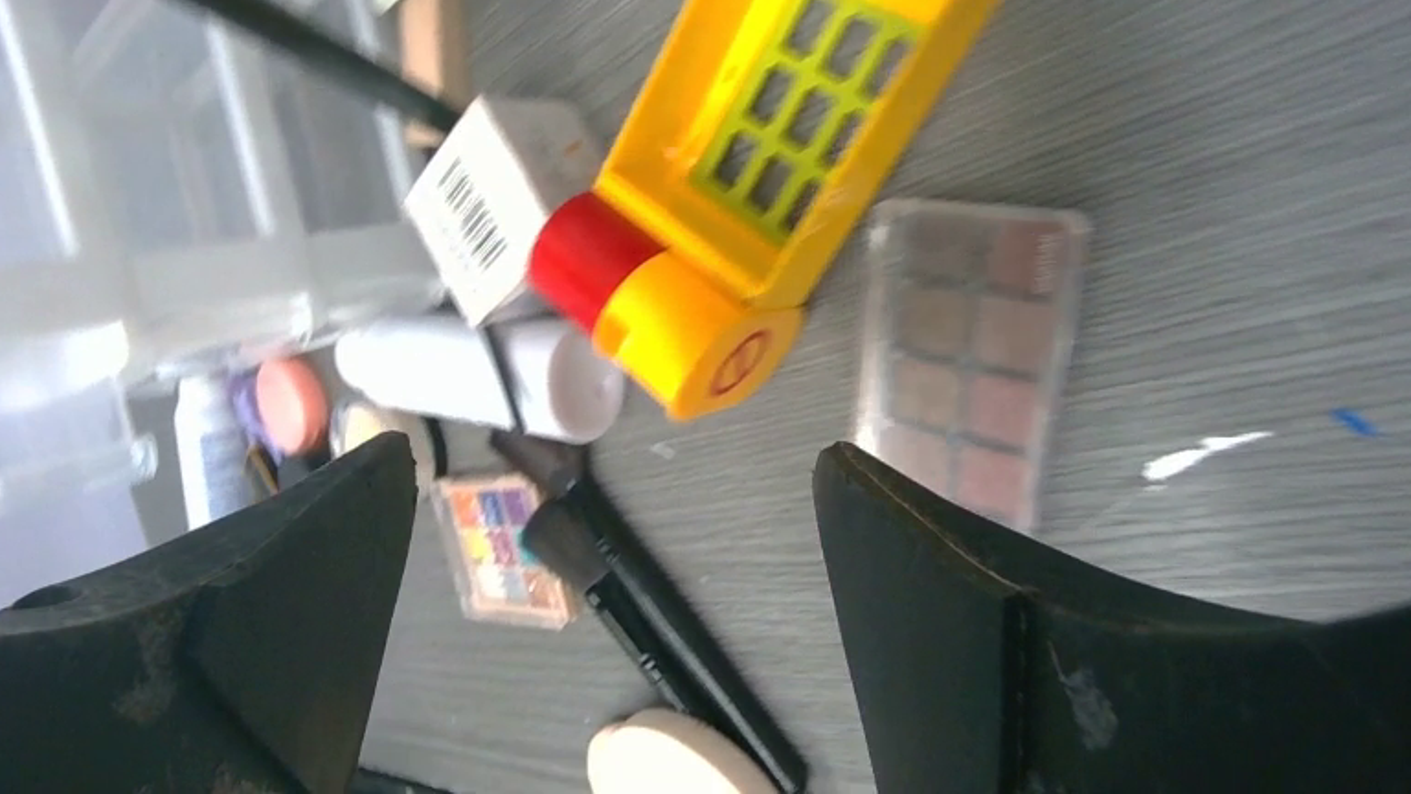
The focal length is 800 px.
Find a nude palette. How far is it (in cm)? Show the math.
Location: (976, 265)
Endpoints: (864, 345), (1064, 372)
Size in the image = √((1064 - 864)² + (372 - 345)²) = 202 px
Actual size ≈ 5.3 cm
Distance from the camera = focal length × actual size / size in the image = 800 × 5.3 / 202 = 21.0 cm
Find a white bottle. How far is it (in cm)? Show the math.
Location: (212, 440)
Endpoints: (179, 453), (248, 444)
Size in the image = √((248 - 179)² + (453 - 444)²) = 70 px
Actual size ≈ 4.4 cm
Distance from the camera = focal length × actual size / size in the image = 800 × 4.4 / 70 = 50.3 cm
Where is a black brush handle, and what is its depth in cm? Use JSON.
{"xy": [743, 719], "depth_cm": 29.0}
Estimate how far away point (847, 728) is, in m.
0.273
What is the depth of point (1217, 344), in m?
0.183
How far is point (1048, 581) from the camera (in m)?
0.080
